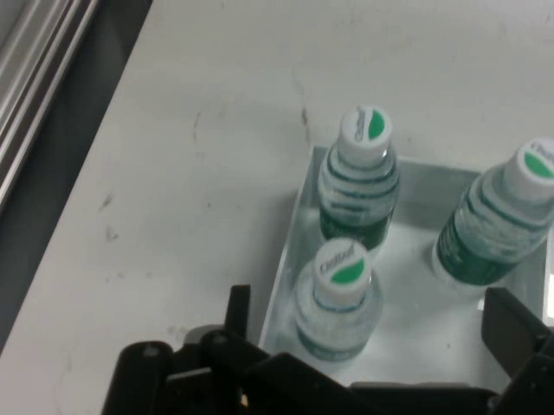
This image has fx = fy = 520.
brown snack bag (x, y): Not in this picture.
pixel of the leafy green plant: Leafy green plant not found.
